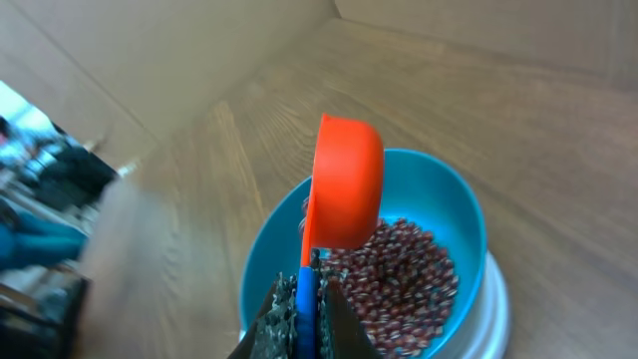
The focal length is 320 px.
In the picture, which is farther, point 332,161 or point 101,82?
point 101,82

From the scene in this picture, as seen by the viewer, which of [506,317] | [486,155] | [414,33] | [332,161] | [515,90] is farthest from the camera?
[414,33]

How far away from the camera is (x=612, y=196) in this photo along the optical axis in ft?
0.80

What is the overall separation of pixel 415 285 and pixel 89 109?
91.6 cm

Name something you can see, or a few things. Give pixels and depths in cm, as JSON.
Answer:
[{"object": "bowl", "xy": [461, 215], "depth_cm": 21.3}, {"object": "scoop", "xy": [347, 189], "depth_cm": 12.5}]

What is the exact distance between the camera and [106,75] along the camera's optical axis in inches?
31.18

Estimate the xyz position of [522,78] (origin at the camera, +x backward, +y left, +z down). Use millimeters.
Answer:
(-373, -240, -116)

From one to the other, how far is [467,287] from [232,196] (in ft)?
1.29

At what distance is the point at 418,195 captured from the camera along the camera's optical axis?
0.25 m

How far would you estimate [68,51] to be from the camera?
0.74 m

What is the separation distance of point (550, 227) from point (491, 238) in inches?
1.68

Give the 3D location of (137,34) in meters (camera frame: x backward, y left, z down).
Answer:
(-0.765, 0.428, -0.343)

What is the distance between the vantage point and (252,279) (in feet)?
0.78

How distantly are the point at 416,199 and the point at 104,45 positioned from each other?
835 mm

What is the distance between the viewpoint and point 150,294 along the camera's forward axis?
0.46 meters

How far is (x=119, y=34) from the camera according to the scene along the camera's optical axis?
75.4 centimetres

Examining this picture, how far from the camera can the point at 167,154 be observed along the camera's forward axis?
2.715 feet

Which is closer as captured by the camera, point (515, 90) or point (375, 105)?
point (515, 90)
